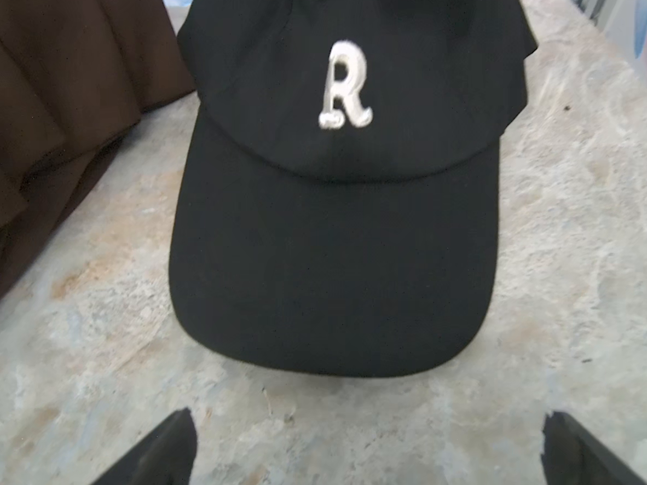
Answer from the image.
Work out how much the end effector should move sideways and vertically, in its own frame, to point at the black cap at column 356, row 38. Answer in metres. 0.009 metres left; 0.084 metres up
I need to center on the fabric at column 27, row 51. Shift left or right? Left
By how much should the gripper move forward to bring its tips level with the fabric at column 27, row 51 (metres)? Approximately 0.134 metres
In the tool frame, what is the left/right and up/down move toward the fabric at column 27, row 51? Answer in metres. 0.173 metres left; 0.078 metres up
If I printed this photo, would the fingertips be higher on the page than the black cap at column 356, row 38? No
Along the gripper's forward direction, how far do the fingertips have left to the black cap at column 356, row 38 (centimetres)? Approximately 10.9 centimetres
